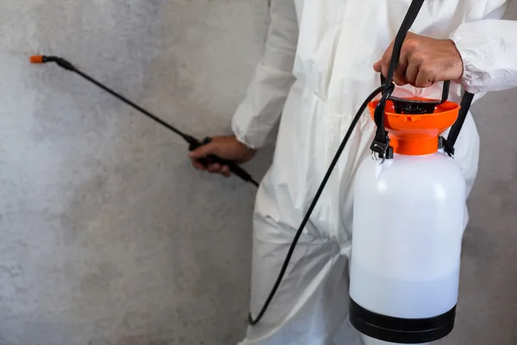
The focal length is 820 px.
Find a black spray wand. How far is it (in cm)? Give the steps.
Pixel: (159, 121)
Endpoints: (37, 55), (258, 183)
Size in the image = sqrt((258 - 37)^2 + (183 - 55)^2) = 255 px
True size ≈ 57.7 cm
Depth = focal length * true size / size in the image = 820 * 57.7 / 255 = 185.5 cm
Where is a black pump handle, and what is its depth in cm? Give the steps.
Pixel: (435, 103)
Endpoints: (381, 84), (448, 96)
Size in the image = sqrt((448 - 381)^2 + (96 - 84)^2) = 68 px
True size ≈ 11.1 cm
Depth = focal length * true size / size in the image = 820 * 11.1 / 68 = 133.9 cm
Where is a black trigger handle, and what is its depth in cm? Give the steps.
Pixel: (220, 160)
Endpoints: (190, 142), (252, 180)
Size in the image = sqrt((252 - 190)^2 + (180 - 142)^2) = 73 px
True size ≈ 16.6 cm
Depth = focal length * true size / size in the image = 820 * 16.6 / 73 = 186.5 cm
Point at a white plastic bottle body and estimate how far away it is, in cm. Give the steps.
Pixel: (407, 235)
Endpoints: (400, 316), (414, 156)
Size in the image = sqrt((414 - 400)^2 + (316 - 156)^2) = 161 px
True size ≈ 26.0 cm
Depth = focal length * true size / size in the image = 820 * 26.0 / 161 = 132.4 cm
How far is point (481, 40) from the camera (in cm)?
134.3
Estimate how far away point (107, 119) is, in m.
1.838
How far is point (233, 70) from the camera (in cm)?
188.2
